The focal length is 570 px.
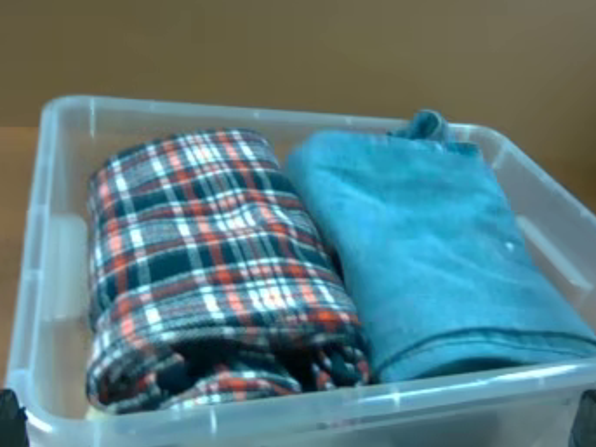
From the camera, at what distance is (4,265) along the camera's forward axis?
0.438 m

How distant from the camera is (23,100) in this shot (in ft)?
1.908

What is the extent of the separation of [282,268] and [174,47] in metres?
0.368

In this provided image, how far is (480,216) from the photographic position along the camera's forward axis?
40.7 cm

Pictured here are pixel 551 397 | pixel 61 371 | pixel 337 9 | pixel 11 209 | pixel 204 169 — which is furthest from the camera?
pixel 337 9

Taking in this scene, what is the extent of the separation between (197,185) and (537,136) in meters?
0.601

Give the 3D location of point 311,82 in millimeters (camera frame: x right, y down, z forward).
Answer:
(16, -162, 649)

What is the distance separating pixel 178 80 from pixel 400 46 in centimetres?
25.5

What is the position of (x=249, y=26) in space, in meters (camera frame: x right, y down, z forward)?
(-0.051, -0.206, 0.590)

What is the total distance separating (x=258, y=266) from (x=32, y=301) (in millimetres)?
111

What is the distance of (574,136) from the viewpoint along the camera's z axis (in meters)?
0.813

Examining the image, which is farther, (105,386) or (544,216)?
(544,216)

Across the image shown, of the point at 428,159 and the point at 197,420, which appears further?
the point at 428,159

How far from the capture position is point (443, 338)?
0.293 meters

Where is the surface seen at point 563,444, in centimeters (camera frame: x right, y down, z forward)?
(17.4, 14.5, 36.7)

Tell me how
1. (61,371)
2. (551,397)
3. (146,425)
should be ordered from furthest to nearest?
(551,397), (61,371), (146,425)

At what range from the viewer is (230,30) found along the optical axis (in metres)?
0.587

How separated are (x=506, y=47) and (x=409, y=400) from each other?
566 millimetres

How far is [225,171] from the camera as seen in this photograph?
373 mm

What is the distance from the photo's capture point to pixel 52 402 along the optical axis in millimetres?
222

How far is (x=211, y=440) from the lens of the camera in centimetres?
23.0

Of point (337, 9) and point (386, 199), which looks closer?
point (386, 199)

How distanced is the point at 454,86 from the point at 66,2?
45.0 cm
